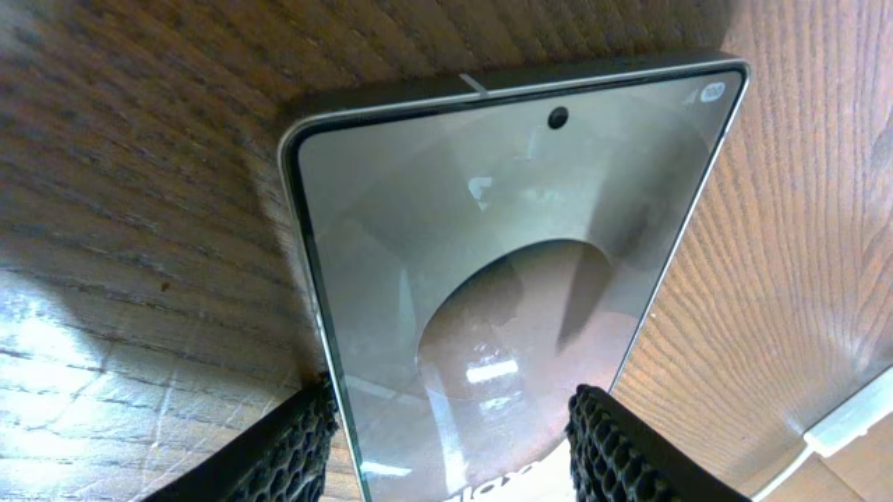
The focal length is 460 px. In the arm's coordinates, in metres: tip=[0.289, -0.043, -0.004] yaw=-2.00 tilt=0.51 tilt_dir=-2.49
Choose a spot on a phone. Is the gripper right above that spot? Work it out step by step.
Phone: pixel (494, 188)
Spot straight below the gripper: (433, 391)
Gap right in the image ≈ 0.010 m
Gap up in the image ≈ 0.050 m
Image right, in the arm's axes = (cos(yaw), sin(yaw)) = (cos(-2.00), sin(-2.00)) = (-0.416, -0.909)
Image up, in the arm's axes = (-sin(yaw), cos(yaw)) = (0.909, -0.416)
Move = gap right × image right + gap up × image up = 0.010 × (-0.416, -0.909) + 0.050 × (0.909, -0.416) = (0.041, -0.030) m
New position = tip + move = (0.289, -0.043) + (0.041, -0.030) = (0.330, -0.073) m
Length of the move = √(0.041² + (-0.030)²) = 0.051 m
Lined up (within 0.02 m)? 0.051 ≥ 0.02, so no
